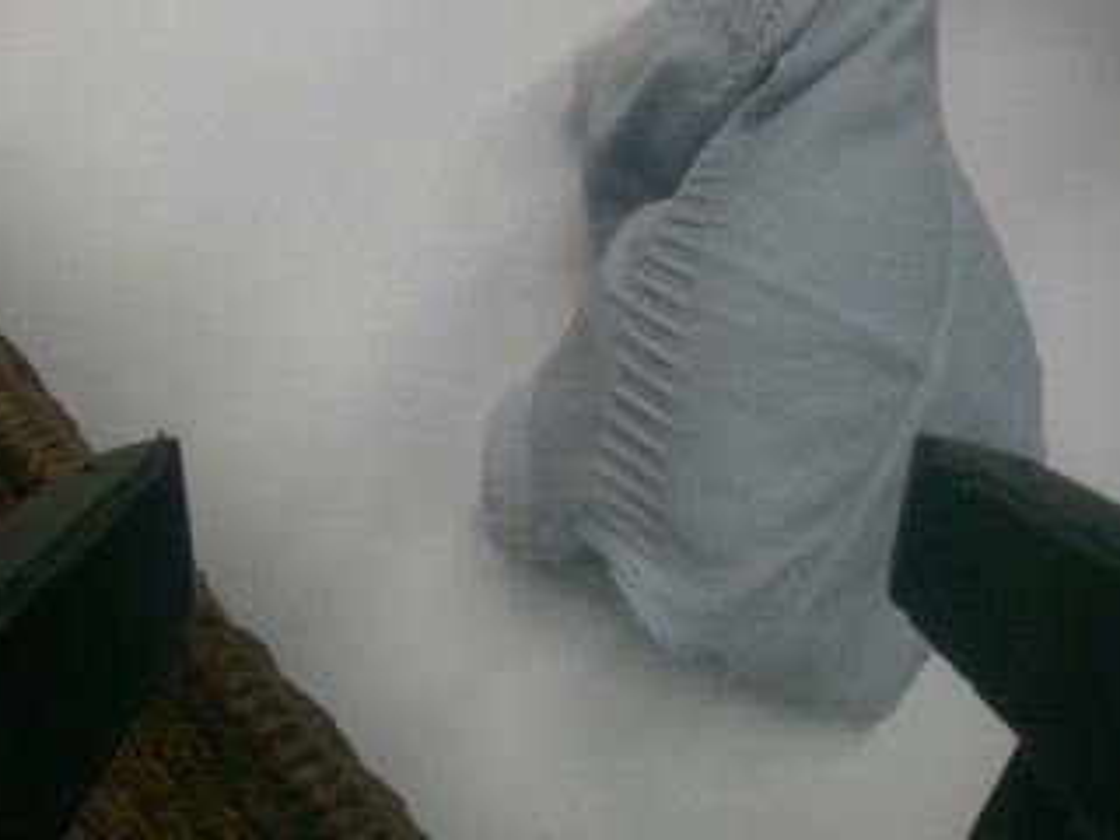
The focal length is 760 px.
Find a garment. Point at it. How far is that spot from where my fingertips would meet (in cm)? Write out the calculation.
Where the fingertips would meet: at (527, 470), depth: about 11.4 cm
Garment: at (789, 348), depth: about 16.4 cm
Ahead = object depth - fingertip depth = 16.4 - 11.4 = 5.0 cm
Right of the fingertips: about 6.1 cm
Down from the fingertips: about -2.3 cm
Distance = sqrt(ahead^2 + right^2 + down^2) = sqrt(5.0^2 + 6.1^2 + (-2.3)^2) = 8.2 cm
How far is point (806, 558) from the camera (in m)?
0.174
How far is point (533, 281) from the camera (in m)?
0.275
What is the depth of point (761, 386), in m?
0.166
